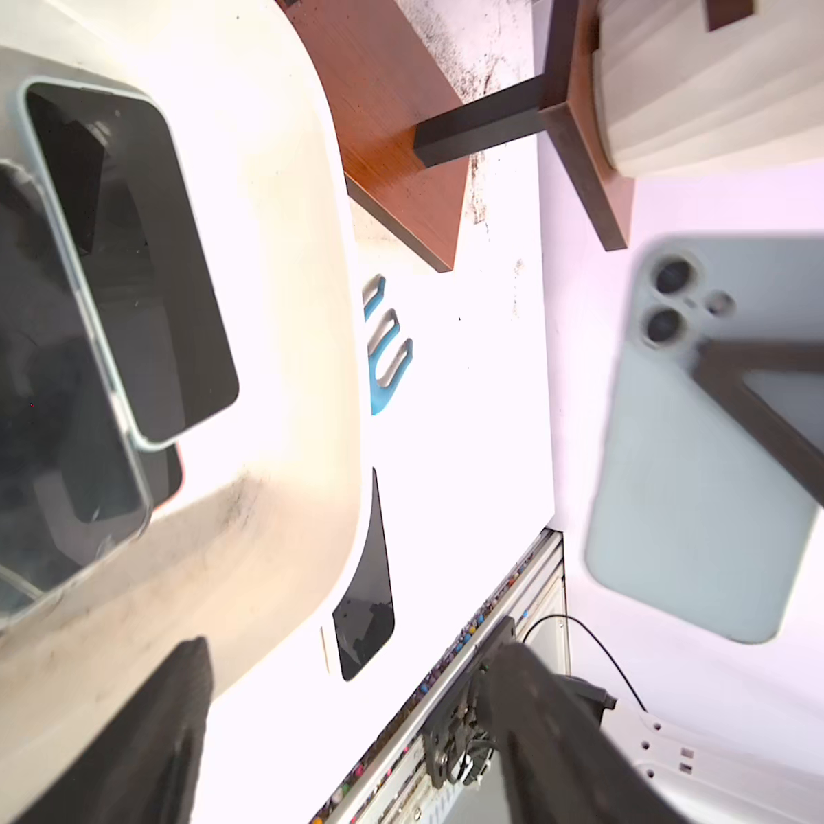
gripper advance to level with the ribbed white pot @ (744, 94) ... 19.5 centimetres
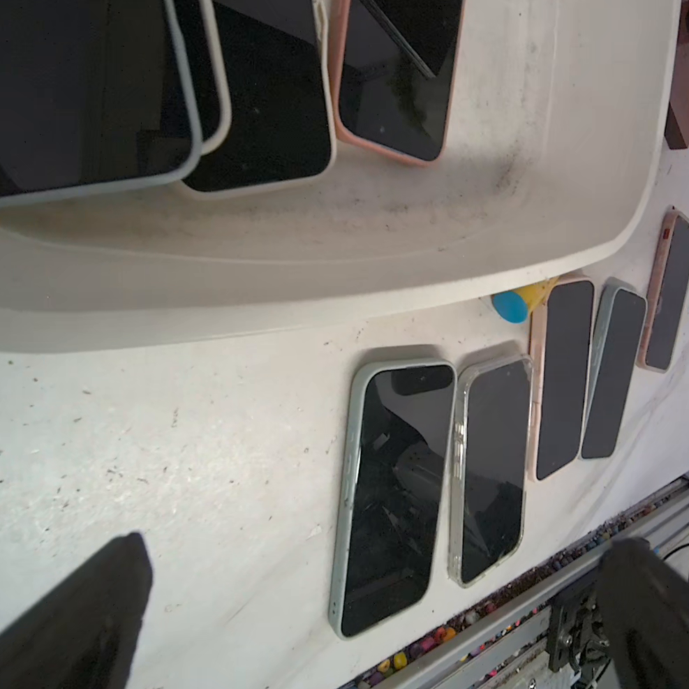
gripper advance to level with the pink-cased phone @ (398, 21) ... 20.3 centimetres
